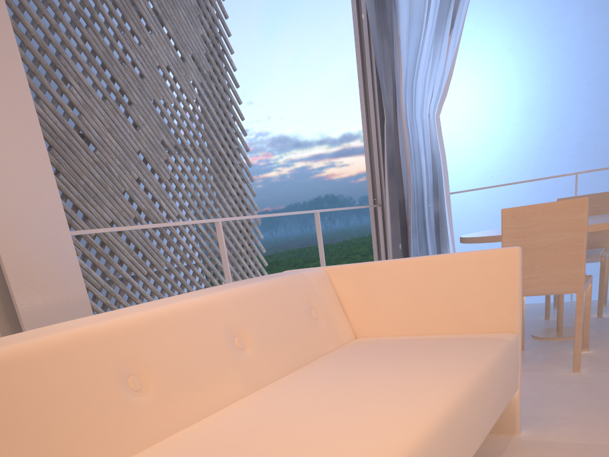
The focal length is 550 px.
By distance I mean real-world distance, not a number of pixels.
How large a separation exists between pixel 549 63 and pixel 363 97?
633 centimetres

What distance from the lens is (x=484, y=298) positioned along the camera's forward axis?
103 centimetres

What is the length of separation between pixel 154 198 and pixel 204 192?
21.7 inches

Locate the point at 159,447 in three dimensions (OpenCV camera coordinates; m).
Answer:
(-0.17, 0.24, 0.61)

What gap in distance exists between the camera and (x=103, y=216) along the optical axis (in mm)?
3453

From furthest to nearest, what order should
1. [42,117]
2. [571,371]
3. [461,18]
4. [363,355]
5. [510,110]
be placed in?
1. [510,110]
2. [42,117]
3. [461,18]
4. [571,371]
5. [363,355]

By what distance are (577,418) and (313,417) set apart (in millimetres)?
702

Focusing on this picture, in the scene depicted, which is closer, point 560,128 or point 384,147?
point 384,147

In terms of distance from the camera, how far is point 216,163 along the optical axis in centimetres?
464

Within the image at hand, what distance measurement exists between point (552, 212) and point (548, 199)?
727 cm

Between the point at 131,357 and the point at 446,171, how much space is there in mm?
2033

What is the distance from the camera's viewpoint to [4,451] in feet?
1.68

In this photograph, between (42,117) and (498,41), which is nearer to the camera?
(42,117)

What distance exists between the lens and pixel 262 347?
90cm

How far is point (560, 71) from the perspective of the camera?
8.09 metres

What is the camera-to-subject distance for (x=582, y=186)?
792 cm

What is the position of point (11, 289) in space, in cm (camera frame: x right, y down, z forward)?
(-50, 10, 99)

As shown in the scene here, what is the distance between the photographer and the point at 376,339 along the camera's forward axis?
3.55ft

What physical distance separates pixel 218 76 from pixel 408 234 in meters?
2.79

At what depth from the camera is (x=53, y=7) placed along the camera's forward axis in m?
3.49

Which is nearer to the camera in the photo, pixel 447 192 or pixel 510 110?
pixel 447 192

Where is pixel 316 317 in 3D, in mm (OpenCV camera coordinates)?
(22, 159, 1077)

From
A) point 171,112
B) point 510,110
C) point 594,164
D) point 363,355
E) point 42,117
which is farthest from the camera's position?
point 510,110
